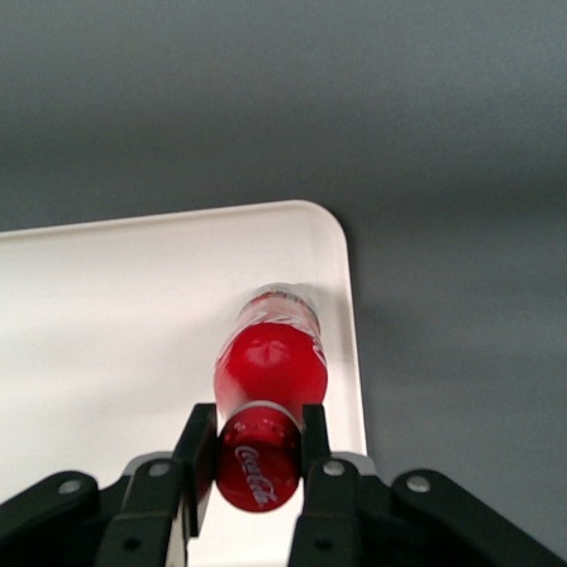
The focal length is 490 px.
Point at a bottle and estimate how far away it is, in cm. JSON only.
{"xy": [270, 367], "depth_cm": 18.3}
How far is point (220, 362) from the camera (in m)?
0.200
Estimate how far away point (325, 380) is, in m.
0.201
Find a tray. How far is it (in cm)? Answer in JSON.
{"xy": [39, 352], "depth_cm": 35.5}
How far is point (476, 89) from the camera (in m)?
0.343
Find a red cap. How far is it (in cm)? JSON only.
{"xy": [258, 443], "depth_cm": 13.7}
